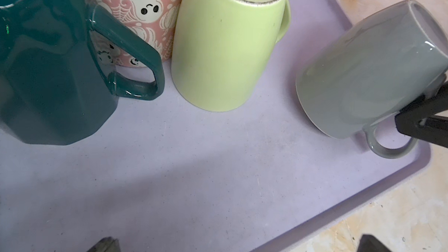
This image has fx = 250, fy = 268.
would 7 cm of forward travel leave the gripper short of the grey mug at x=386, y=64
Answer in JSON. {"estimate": true}
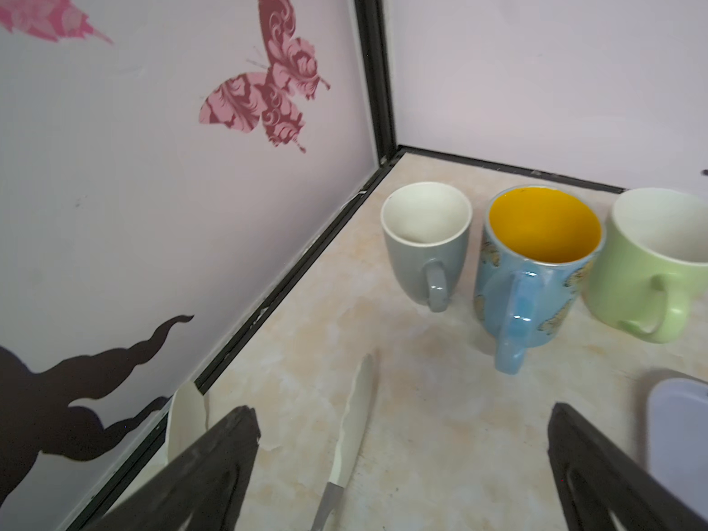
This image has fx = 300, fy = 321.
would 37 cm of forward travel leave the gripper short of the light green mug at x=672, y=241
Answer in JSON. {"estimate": false}
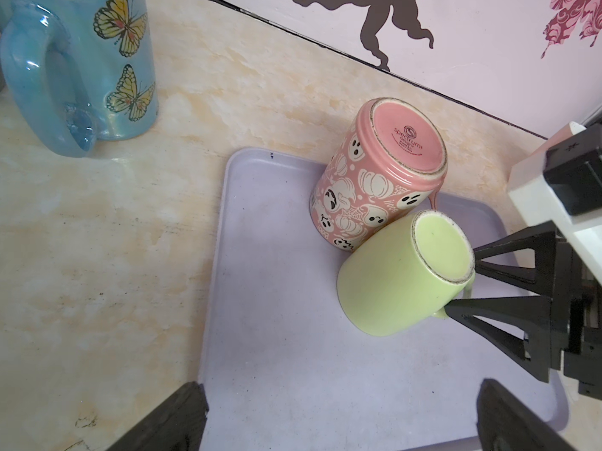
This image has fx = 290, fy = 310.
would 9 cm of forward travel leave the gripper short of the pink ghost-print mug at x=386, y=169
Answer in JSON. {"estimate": true}
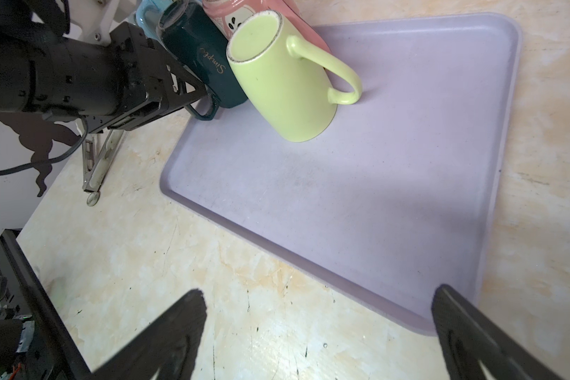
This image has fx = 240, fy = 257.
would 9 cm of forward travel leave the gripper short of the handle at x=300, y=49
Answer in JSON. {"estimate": true}
